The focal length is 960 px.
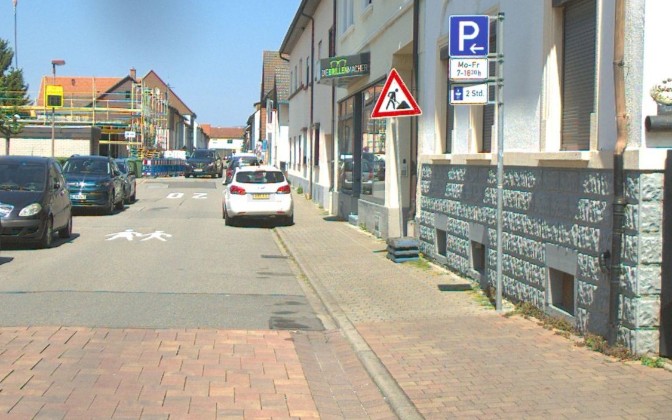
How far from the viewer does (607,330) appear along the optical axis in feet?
26.8

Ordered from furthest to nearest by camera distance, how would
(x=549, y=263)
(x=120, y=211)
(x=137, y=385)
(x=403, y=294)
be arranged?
(x=120, y=211) → (x=403, y=294) → (x=549, y=263) → (x=137, y=385)

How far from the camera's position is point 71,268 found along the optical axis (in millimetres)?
14243

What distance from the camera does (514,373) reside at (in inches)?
288

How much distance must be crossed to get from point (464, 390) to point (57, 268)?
8.83 meters

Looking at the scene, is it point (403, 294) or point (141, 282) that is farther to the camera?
point (141, 282)

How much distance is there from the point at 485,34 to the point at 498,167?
153cm

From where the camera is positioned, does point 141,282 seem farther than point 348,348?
Yes

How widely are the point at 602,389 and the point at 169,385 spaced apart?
308 cm

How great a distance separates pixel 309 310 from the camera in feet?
35.7

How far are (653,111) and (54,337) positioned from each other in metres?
5.51

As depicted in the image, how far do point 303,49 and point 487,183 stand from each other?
32.6m

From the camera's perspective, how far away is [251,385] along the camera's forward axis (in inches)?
281

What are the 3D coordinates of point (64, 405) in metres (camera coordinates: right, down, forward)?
(-1.80, 1.24, 6.40)

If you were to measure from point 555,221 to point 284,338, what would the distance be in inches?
112

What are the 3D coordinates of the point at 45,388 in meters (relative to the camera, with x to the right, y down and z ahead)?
(-2.05, 1.19, 6.80)

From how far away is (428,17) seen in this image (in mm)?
15696

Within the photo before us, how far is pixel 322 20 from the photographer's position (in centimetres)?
3426

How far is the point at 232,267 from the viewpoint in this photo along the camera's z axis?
15148mm

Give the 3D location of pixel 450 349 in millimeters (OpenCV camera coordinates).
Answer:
(974, 1131, 8240)

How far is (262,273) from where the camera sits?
571 inches

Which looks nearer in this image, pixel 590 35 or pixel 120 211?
pixel 590 35

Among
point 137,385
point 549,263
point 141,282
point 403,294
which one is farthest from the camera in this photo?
point 141,282
